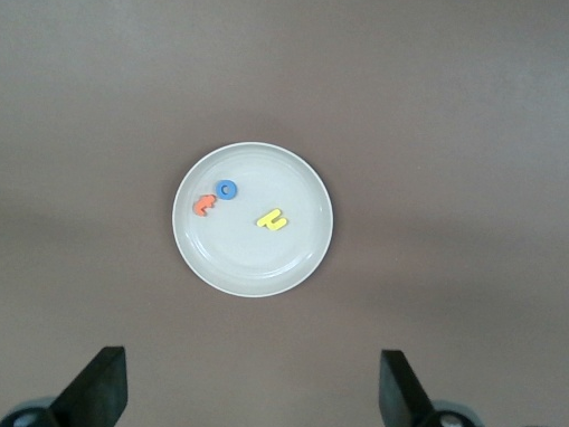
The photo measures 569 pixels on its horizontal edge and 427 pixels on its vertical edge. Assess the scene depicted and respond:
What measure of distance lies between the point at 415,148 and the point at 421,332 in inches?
9.84

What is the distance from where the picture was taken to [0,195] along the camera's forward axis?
561 millimetres

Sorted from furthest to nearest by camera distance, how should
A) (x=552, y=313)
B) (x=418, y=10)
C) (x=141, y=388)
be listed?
(x=141, y=388)
(x=552, y=313)
(x=418, y=10)

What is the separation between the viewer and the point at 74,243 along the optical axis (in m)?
0.575

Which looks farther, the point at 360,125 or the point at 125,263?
the point at 125,263

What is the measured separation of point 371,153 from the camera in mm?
536

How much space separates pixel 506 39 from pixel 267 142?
308 mm

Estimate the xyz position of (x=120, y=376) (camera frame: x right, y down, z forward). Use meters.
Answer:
(-0.056, 0.055, 0.148)

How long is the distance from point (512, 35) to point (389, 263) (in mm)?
312

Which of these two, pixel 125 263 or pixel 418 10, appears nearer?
pixel 418 10

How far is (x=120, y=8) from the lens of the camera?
0.503m

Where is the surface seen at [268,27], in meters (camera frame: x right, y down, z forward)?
(-0.018, -0.220, 0.504)

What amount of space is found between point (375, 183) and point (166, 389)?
16.22 inches

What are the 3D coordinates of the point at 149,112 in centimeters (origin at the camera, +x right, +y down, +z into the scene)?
(-16.7, -12.5, 53.1)

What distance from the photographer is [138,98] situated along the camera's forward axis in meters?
0.527

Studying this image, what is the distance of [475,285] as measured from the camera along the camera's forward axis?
0.571m

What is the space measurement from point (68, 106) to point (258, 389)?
455mm

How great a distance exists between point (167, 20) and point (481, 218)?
458 mm

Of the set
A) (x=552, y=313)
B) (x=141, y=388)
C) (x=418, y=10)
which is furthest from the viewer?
(x=141, y=388)

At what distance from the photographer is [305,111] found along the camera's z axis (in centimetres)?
52.6

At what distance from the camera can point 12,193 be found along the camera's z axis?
0.560 m

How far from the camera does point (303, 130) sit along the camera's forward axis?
0.531m
